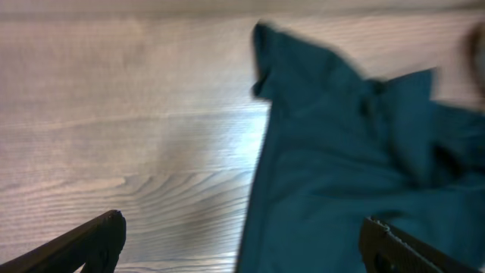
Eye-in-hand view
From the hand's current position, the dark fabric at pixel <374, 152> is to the right.
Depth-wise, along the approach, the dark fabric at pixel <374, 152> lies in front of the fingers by 10.8 in.
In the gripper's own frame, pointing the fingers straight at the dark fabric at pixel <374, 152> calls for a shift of 8.3 in right and 4.9 in down.
